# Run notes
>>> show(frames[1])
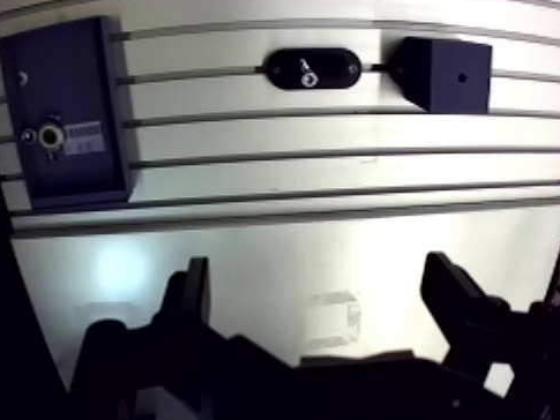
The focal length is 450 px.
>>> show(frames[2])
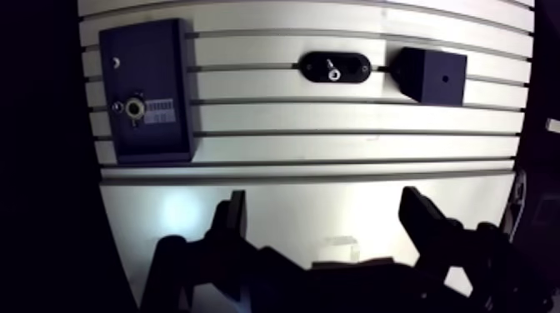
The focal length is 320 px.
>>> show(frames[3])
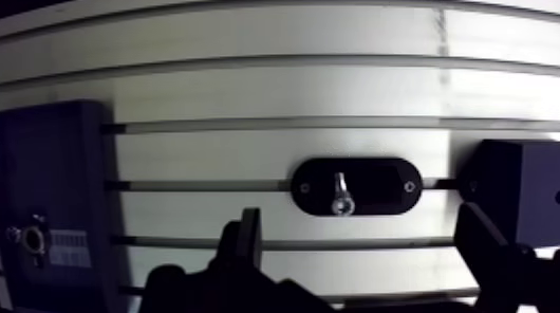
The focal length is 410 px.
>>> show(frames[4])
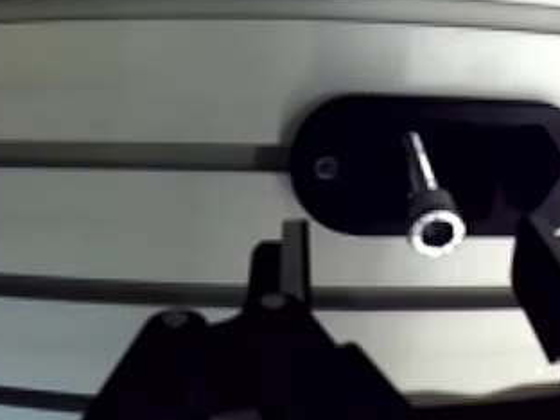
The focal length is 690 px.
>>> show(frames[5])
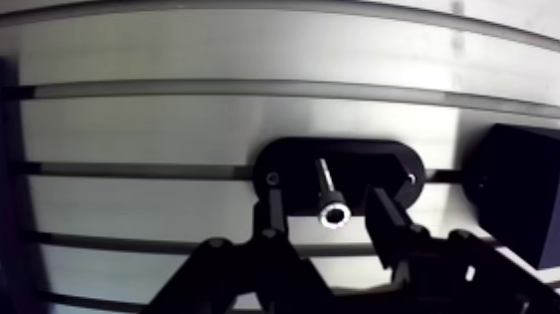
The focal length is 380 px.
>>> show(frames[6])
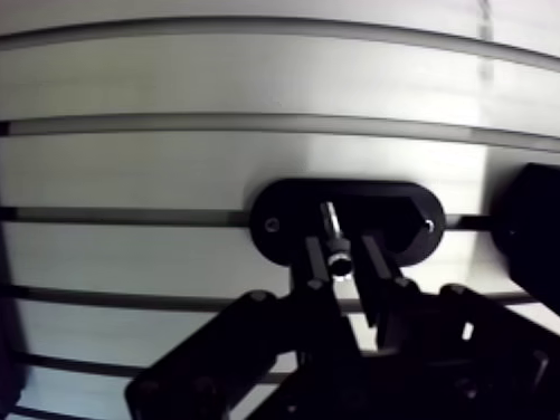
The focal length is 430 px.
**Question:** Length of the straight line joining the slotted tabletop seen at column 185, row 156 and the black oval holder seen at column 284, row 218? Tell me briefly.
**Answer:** Estimated: 5.9 cm.

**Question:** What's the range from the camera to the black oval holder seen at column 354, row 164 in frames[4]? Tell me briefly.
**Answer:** Somewhere near 21.6 cm.

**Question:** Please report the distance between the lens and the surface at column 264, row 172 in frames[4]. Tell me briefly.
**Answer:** Roughly 22.6 cm.

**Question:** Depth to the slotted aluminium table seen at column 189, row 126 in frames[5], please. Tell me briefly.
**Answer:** 21.5 cm.

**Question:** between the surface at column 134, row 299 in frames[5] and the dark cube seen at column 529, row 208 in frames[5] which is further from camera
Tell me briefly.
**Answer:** I'd go with the surface at column 134, row 299 in frames[5].

